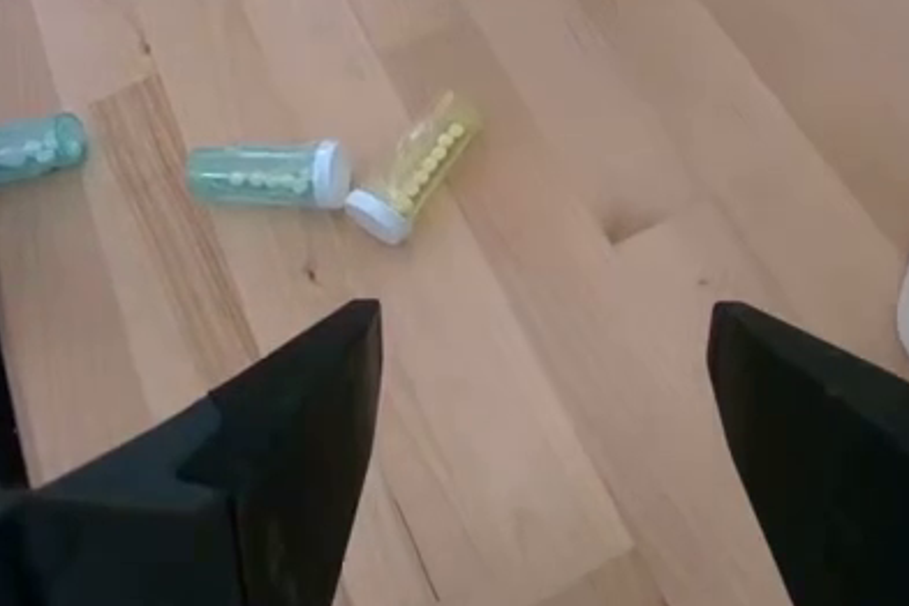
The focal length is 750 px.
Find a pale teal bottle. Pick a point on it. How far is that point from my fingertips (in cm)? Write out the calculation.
Where the fingertips would meet: at (563, 331), depth ≈ 10.9 cm
Pale teal bottle: at (250, 174), depth ≈ 30.0 cm
Forward = object depth − fingertip depth = 30.0 − 10.9 = 19.1 cm
Right of the fingertips ≈ -10.6 cm
Down from the fingertips ≈ -3.0 cm
Straight-line distance = √(forward² + right² + down²) = √(19.1² + (-10.6)² + (-3.0)²) = 22.0 cm
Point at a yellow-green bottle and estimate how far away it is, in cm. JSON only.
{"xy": [385, 204], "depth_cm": 28.6}
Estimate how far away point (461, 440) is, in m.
0.273
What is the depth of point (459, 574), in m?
0.255
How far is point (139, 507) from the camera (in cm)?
4.0
